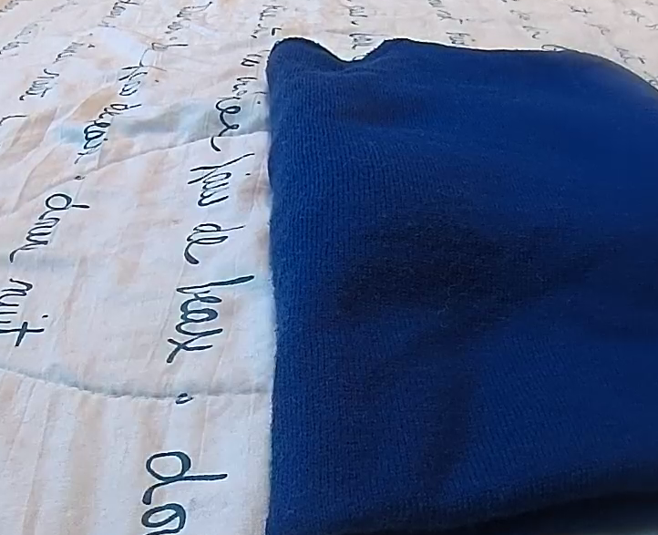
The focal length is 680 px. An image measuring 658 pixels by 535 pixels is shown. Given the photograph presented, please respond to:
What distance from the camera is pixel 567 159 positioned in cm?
23.0

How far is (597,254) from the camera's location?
7.67 inches

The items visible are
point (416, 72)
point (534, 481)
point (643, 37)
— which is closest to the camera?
point (534, 481)

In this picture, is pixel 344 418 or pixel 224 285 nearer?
pixel 344 418

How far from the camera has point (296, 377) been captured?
15.5 cm

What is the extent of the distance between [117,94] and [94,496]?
0.262 meters

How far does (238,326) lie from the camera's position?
0.661ft

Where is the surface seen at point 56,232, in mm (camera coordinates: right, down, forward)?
(-103, -16, 245)

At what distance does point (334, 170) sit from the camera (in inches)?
8.38

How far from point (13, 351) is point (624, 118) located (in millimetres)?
245

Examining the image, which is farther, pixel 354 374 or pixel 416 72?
pixel 416 72

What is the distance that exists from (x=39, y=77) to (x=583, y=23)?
423mm

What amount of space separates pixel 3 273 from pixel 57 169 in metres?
0.079

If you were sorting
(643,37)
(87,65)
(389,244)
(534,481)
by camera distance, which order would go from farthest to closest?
(643,37)
(87,65)
(389,244)
(534,481)

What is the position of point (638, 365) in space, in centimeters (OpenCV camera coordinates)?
(8.3, 2.4, 16.8)

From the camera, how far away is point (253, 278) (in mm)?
220

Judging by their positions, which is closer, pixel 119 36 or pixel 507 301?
pixel 507 301

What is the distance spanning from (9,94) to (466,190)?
0.980 ft

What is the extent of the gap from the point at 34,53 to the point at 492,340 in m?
0.409

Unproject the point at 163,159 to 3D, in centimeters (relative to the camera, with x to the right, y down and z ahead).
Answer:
(-7.1, -4.9, 28.8)

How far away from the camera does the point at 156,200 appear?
0.261 meters

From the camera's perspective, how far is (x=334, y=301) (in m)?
0.171

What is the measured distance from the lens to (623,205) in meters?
0.210
